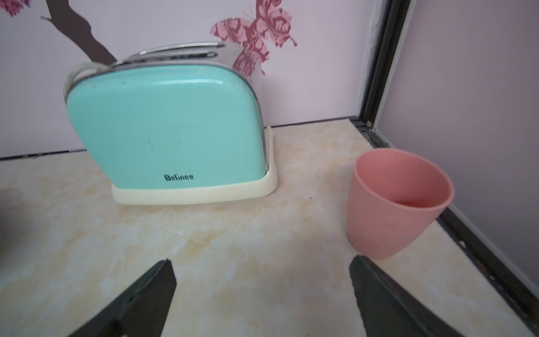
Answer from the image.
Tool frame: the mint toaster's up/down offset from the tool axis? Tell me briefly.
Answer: 32mm up relative to the gripper axis.
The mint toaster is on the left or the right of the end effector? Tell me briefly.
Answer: Confirmed: left.
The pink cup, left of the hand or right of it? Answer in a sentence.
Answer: I'd say right.
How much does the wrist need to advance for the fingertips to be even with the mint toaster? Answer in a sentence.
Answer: It's 165mm.
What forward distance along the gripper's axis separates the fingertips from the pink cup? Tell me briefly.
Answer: Close to 114mm.
